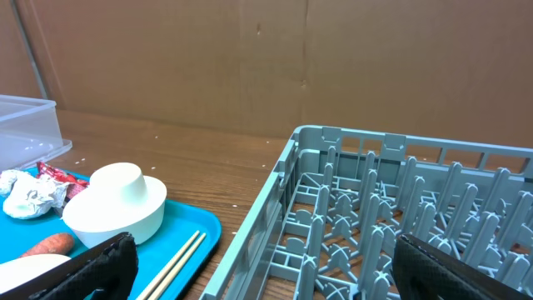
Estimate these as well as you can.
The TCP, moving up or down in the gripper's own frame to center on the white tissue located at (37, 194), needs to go 14.0cm down.
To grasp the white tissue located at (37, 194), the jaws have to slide left.
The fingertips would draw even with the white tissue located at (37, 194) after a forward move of 23.6cm.
